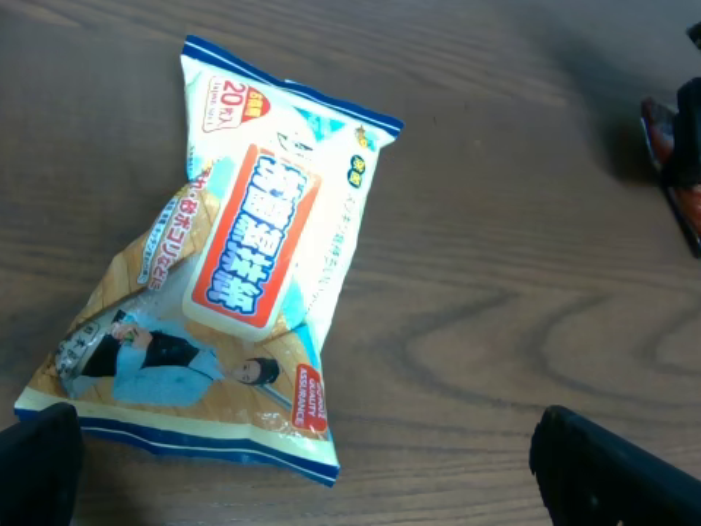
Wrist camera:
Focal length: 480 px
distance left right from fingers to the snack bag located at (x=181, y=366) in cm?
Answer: About 5.2 centimetres to the left, I think.
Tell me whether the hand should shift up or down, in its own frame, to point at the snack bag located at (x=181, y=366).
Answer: Go down.
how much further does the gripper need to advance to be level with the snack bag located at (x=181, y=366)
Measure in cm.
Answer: 9.3 centimetres along the approach axis.
